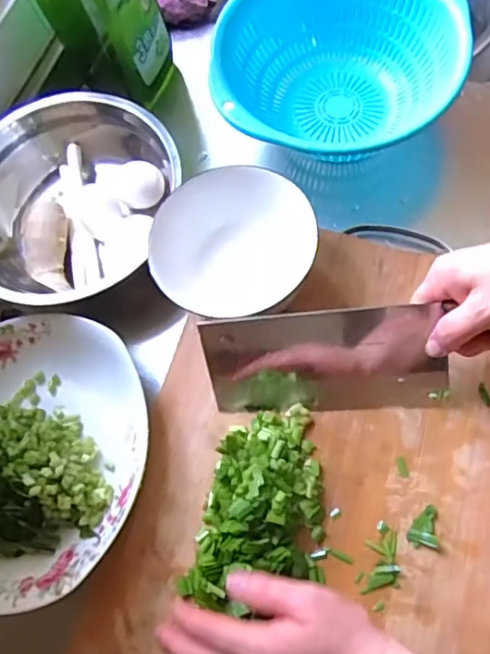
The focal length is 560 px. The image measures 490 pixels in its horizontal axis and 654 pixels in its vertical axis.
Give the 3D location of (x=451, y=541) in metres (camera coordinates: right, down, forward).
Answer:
(0.156, 0.161, 0.404)

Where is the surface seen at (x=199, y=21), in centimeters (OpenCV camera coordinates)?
(-4.8, -34.2, 63.6)

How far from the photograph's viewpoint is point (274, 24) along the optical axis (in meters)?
0.554

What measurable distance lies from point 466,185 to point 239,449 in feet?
1.086

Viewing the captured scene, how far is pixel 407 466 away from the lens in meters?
0.429

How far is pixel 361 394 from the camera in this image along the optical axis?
449mm

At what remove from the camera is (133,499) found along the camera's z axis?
1.461 ft

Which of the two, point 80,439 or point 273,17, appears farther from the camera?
point 273,17

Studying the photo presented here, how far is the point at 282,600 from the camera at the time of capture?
360 millimetres

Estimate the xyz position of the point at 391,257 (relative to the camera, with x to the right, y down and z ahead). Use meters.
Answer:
(0.132, -0.062, 0.487)

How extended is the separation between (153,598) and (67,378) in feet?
0.640

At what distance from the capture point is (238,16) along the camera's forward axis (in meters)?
0.524

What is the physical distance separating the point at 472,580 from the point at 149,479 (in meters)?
0.259

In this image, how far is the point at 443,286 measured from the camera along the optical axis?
14.80 inches

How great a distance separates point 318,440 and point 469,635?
17.4cm

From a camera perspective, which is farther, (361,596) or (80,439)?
(80,439)

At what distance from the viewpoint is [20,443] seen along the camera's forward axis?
46.9 cm

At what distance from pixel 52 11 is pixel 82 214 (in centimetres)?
17.3

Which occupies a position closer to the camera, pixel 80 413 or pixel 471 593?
pixel 471 593

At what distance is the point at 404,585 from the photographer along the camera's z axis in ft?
1.321

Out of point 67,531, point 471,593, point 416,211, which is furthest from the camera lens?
point 416,211

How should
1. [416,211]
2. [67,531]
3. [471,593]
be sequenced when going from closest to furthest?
[471,593] < [67,531] < [416,211]

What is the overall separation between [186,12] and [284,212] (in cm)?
30.9
